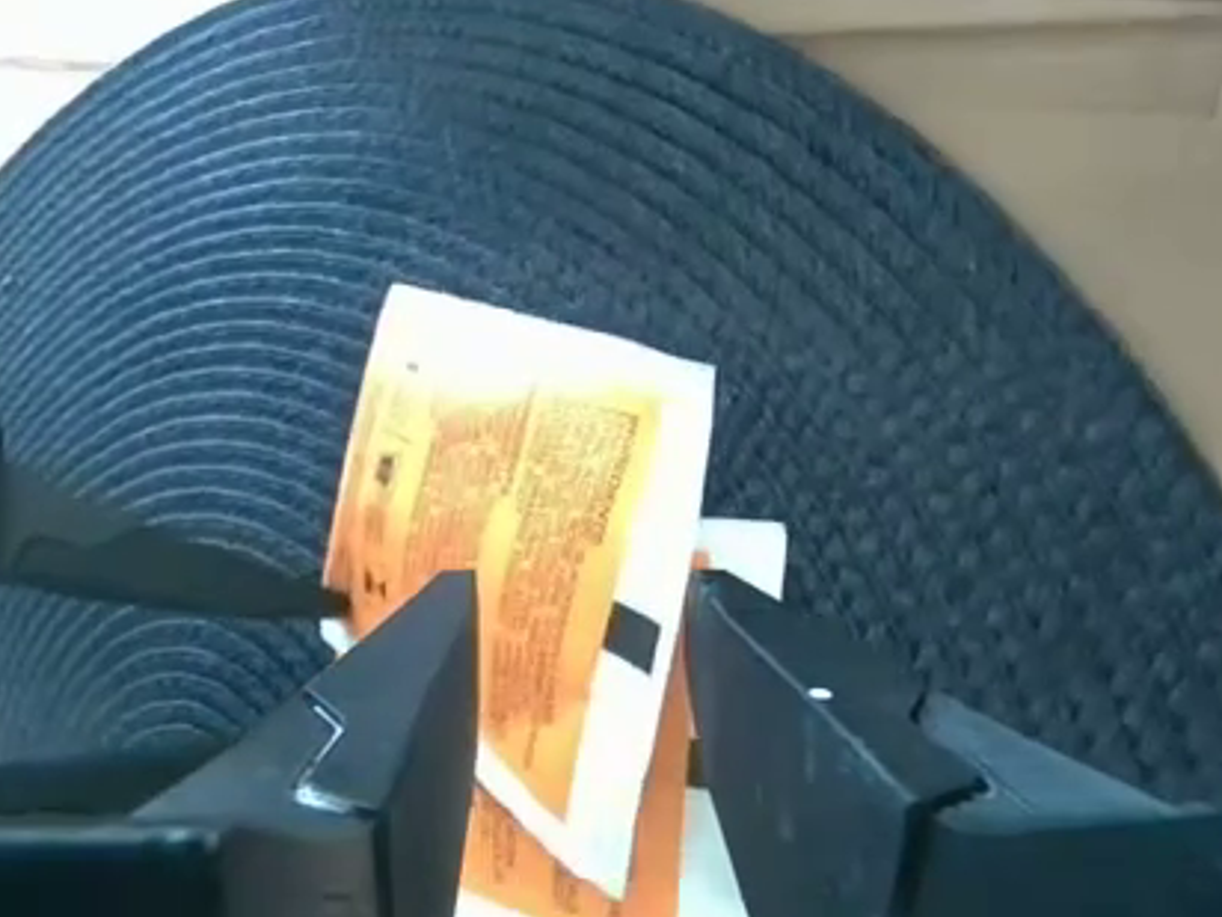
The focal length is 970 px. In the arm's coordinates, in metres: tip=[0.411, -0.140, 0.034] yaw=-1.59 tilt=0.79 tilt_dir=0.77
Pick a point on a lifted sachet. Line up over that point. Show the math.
Lifted sachet: at (529, 535)
Going straight down, the gripper lands at: (727, 624)
Error right in the picture ≈ -0.023 m
Error up in the picture ≈ 0.013 m
Picture right, in the arm's axes = (cos(yaw), sin(yaw)) = (cos(-1.59), sin(-1.59)) = (-0.019, -1.000)
Picture up, in the arm's axes = (-sin(yaw), cos(yaw)) = (1.000, -0.019)
Move = error right · picture right + error up · picture up = -0.023 · (-0.019, -1.000) + 0.013 · (1.000, -0.019) = (0.013, 0.023) m
New position = tip + move = (0.411, -0.140) + (0.013, 0.023) = (0.424, -0.117) m
Length of the move = √(0.013² + 0.023²) = 0.026 m
Already lined up (within 0.02 m)? 0.026 ≥ 0.02, so no
